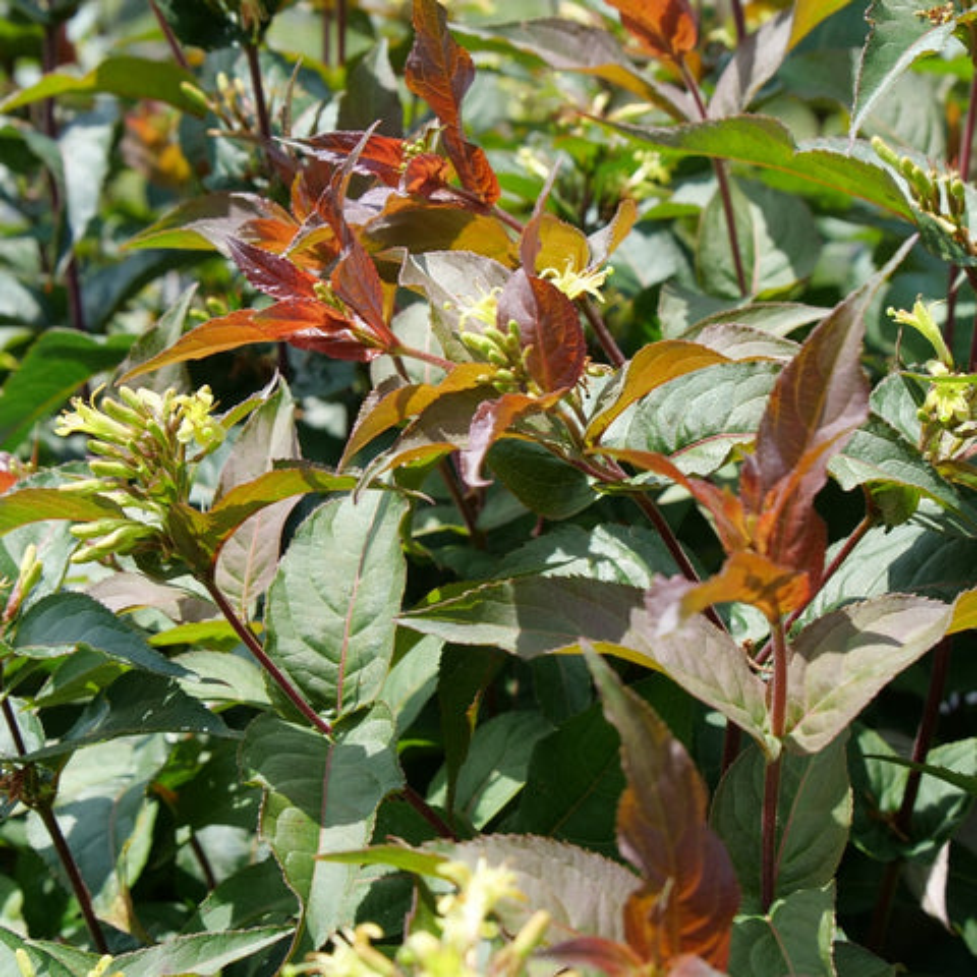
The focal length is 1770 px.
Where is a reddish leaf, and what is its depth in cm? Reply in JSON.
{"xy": [666, 839], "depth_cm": 33.5}
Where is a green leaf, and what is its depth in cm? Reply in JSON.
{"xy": [609, 634], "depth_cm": 38.8}
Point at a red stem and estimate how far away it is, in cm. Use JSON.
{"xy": [774, 766], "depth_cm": 38.4}
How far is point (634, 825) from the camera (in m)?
0.335
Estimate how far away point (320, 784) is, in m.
0.426
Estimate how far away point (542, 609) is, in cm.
39.6
